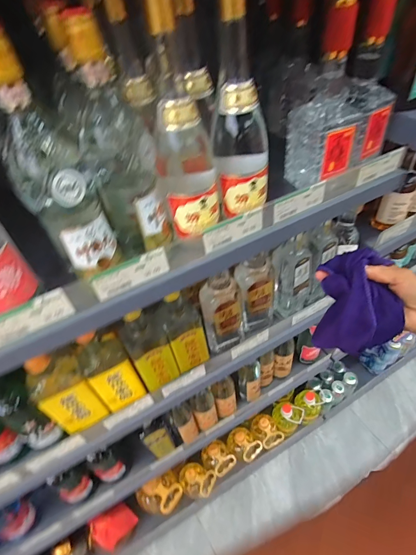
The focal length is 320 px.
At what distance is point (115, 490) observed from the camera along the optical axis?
2.539 feet

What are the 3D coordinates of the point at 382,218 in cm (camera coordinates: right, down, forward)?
(39.6, -12.8, 72.7)

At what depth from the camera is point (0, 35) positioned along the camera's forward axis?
0.930 feet

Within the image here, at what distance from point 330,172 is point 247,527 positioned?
1251 mm

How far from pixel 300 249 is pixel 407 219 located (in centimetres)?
26.2

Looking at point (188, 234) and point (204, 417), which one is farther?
point (204, 417)

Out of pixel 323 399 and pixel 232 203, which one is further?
pixel 323 399

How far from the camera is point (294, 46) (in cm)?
67.2

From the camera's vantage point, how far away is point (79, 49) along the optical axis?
322 mm

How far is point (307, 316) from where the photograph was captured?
729 mm

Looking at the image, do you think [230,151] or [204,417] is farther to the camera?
[204,417]

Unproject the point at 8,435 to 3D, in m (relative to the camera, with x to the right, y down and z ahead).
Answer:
(-0.334, 0.267, 0.533)

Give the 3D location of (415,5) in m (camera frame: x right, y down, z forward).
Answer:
(0.301, -0.383, 0.505)

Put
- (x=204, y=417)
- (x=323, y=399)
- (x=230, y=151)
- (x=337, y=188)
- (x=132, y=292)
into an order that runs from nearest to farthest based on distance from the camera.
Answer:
(x=132, y=292) < (x=230, y=151) < (x=337, y=188) < (x=204, y=417) < (x=323, y=399)

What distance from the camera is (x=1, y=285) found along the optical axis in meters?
0.353

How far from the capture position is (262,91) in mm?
779

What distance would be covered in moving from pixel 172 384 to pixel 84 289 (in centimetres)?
30.4

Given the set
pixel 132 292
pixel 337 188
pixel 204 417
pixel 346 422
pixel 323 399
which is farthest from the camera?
pixel 346 422

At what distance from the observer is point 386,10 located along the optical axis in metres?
0.504

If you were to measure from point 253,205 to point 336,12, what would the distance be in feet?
0.805

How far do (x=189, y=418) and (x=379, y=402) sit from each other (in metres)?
1.059

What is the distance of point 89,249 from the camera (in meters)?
0.380

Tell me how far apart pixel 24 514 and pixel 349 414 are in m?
1.285
